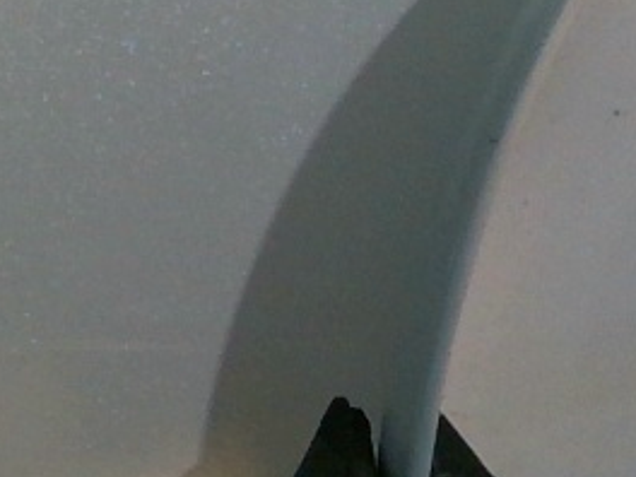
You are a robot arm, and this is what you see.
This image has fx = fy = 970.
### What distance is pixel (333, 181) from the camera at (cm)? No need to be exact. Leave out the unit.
11

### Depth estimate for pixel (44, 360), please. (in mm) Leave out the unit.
104

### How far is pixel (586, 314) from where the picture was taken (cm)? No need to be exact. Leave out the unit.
12

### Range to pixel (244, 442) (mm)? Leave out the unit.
113

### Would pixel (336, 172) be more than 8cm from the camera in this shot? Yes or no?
yes

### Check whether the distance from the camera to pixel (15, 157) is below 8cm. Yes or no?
no

